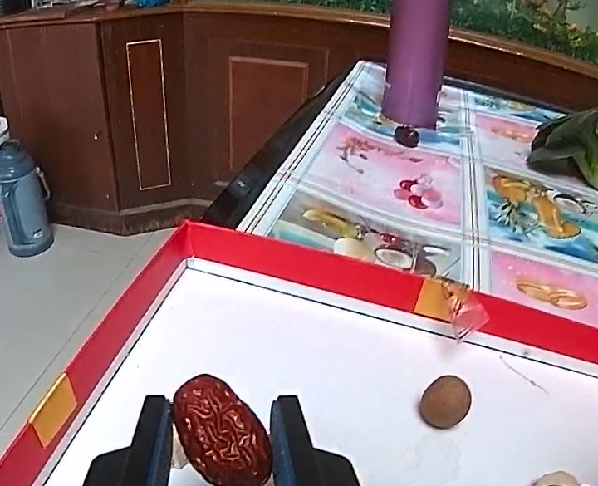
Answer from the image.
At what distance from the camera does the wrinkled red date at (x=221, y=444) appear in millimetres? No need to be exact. The wrinkled red date at (x=221, y=444) sits 105 millimeters from the camera.
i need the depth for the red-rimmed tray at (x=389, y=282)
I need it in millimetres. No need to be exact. From the lens, the red-rimmed tray at (x=389, y=282) is about 249 millimeters away.
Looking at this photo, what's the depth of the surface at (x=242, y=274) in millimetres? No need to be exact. The surface at (x=242, y=274) sits 263 millimeters from the camera.
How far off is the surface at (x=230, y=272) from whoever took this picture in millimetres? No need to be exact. From the viewpoint of this photo, the surface at (x=230, y=272) is 263 millimeters away.
